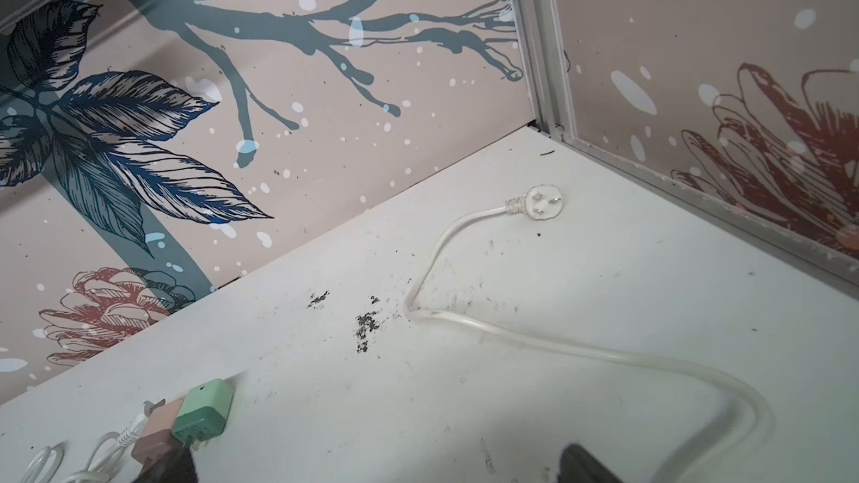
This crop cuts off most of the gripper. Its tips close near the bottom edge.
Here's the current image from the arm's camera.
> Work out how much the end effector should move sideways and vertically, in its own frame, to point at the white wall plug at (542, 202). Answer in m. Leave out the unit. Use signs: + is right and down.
(0.16, 0.03)
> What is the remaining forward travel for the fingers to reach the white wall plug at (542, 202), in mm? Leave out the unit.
270
